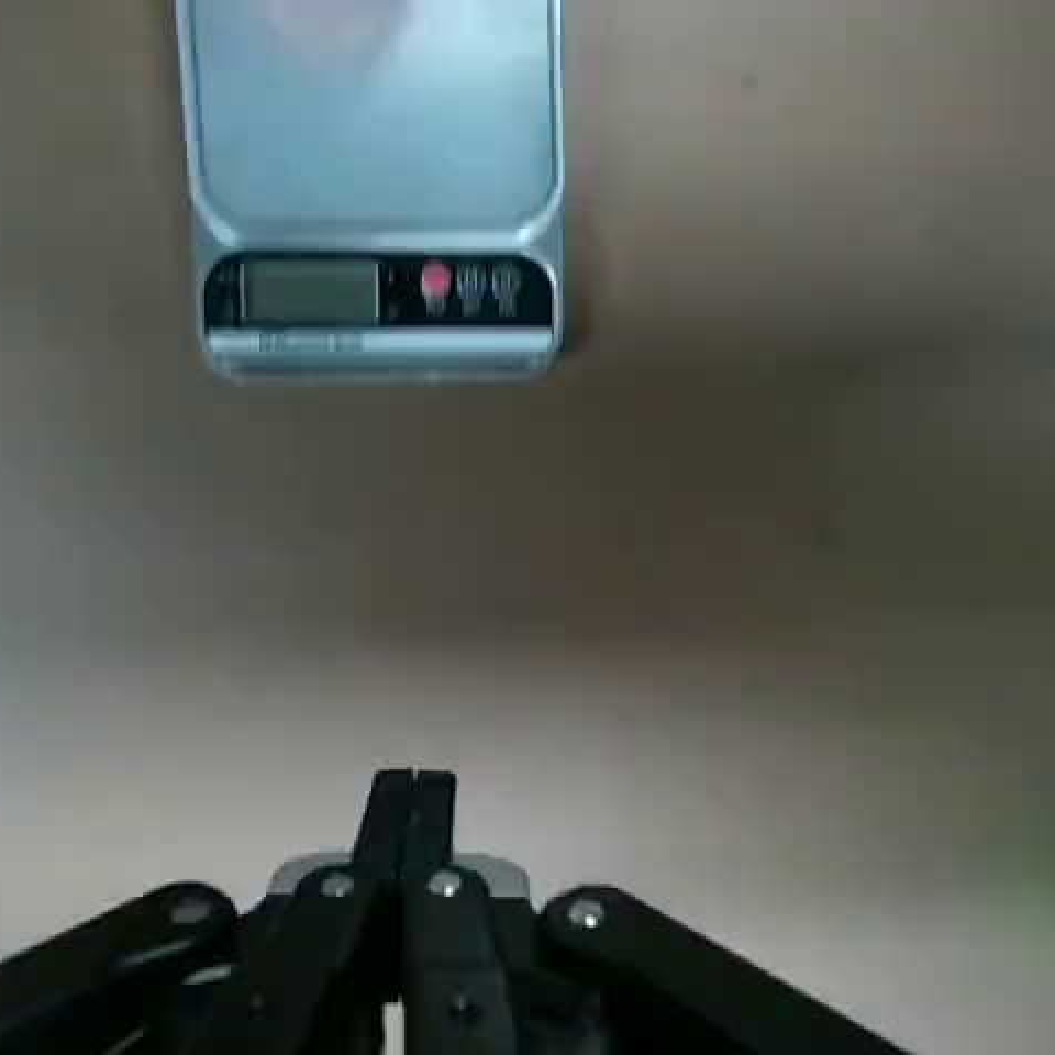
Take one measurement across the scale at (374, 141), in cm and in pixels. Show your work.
Physical size ≈ 14.4 cm
Edges: (190, 190), (563, 190)
Size in the image = 563 − 190 = 373 px
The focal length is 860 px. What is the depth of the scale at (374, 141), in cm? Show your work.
Distance from the camera = focal length × physical size ÷ size in the image = 860 × 14.4 ÷ 373 = 33.2 cm
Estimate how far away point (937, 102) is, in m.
0.38
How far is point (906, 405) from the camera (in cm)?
39.8
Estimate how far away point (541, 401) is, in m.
0.38
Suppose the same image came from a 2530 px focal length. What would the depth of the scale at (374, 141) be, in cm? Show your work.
Distance from the camera = focal length × physical size ÷ size in the image = 2530 × 14.4 ÷ 373 = 97.7 cm
